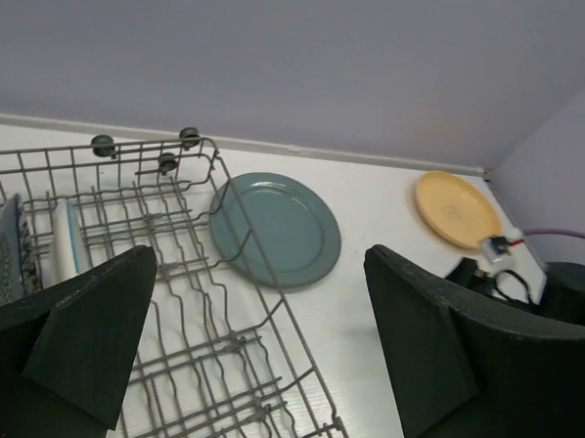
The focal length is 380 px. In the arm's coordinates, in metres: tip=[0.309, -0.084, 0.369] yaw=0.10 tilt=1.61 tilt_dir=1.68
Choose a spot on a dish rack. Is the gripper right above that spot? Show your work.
Dish rack: pixel (225, 367)
Going straight down, the gripper lands at: (168, 434)
Gap right in the picture ~ 0.055 m
Gap up in the picture ~ 0.076 m
Picture right, in the arm's axes = (cos(yaw), sin(yaw)) = (cos(0.10), sin(0.10)) = (0.995, 0.100)
Picture up, in the arm's axes = (-sin(yaw), cos(yaw)) = (-0.100, 0.995)
Move = gap right * picture right + gap up * picture up = 0.055 * (0.995, 0.100) + 0.076 * (-0.100, 0.995) = (0.047, 0.081) m
Goal = tip + move = (0.309, -0.084) + (0.047, 0.081) = (0.356, -0.003) m
Distance to move = sqrt(0.047**2 + 0.081**2) = 0.094 m
Lined up (within 0.02 m)? 0.094 >= 0.02, so no
